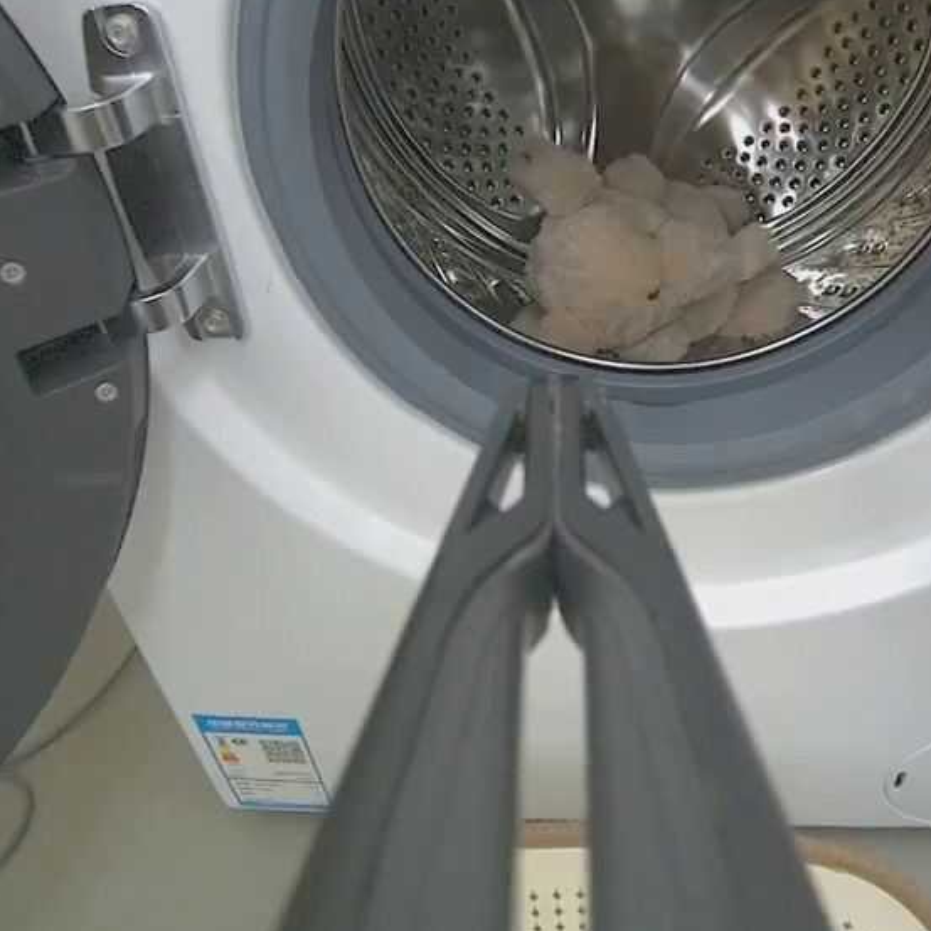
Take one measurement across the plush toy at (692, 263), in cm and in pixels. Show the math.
Physical span ~ 19.4 cm
Edge pixels: (531, 247), (786, 273)
Span in the image = sqrt((786 - 531)**2 + (273 - 247)**2) = 256 px
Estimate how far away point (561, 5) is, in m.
0.587
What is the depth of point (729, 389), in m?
0.438
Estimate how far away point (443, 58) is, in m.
0.577
